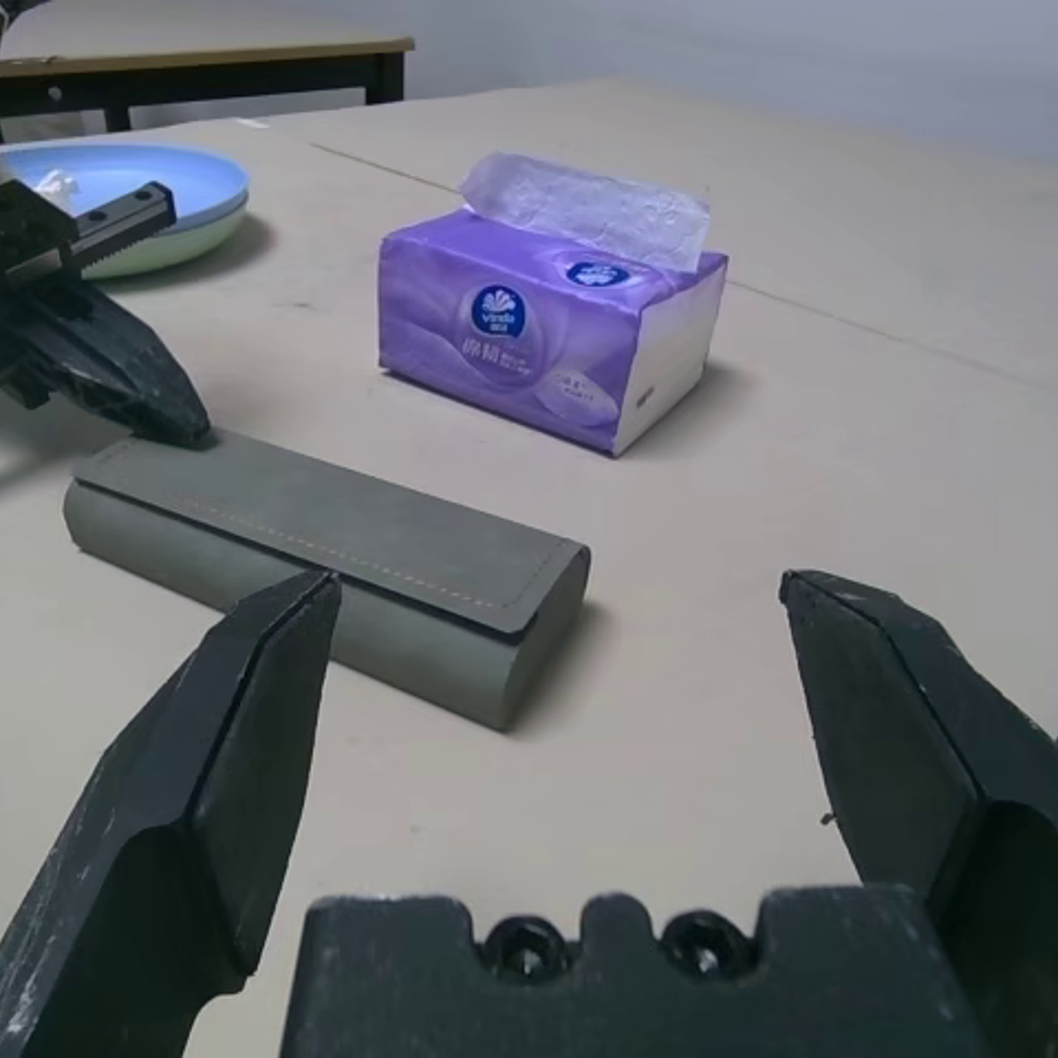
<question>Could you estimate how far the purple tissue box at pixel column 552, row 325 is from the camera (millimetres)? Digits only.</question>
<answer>327</answer>
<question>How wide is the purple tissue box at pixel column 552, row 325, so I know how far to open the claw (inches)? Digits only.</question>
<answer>5.6</answer>
